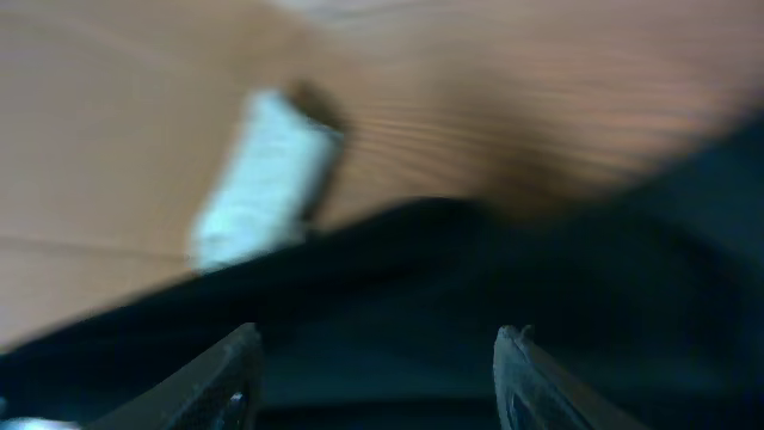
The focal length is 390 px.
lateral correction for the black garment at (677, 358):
right
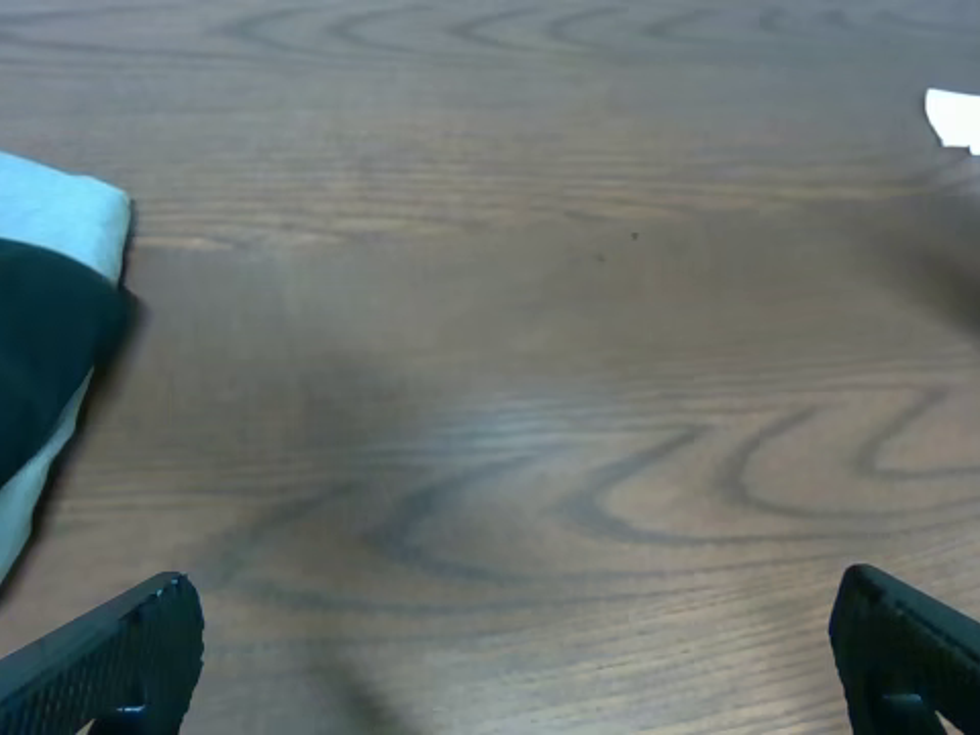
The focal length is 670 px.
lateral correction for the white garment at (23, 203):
left
